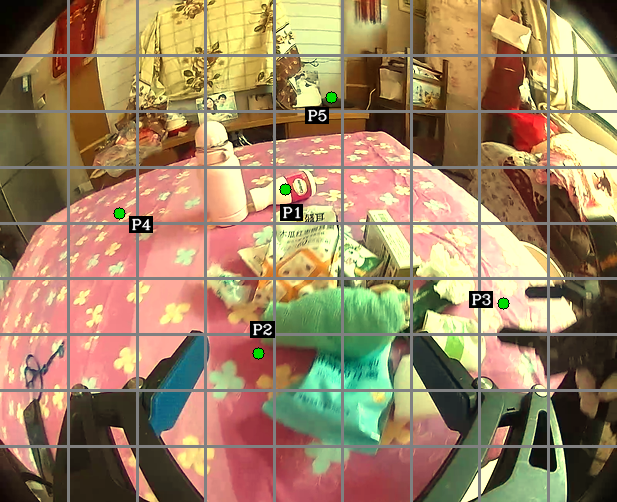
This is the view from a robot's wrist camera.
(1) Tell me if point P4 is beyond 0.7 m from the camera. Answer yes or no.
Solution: no
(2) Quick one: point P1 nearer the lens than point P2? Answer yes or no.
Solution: no
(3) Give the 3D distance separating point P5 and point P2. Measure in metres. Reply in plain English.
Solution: The straight-line distance between point P5 and point P2 is 1.765 m.
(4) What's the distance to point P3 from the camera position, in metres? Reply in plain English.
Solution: Looking through the camera, point P3 is about 0.242 m away.
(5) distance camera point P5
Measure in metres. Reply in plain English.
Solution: The depth of point P5 is 1.397 m.
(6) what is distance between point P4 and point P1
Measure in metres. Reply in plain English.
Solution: The actual distance between point P4 and point P1 is close to 0.431 m.
